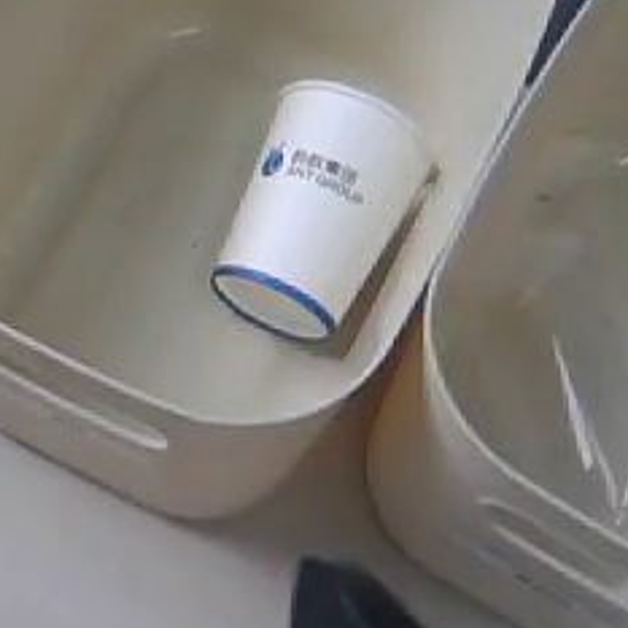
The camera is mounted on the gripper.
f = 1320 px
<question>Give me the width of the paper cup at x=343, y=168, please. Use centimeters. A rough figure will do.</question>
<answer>6</answer>
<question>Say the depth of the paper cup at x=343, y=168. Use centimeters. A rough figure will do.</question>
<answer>51</answer>
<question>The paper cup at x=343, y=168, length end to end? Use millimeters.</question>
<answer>100</answer>
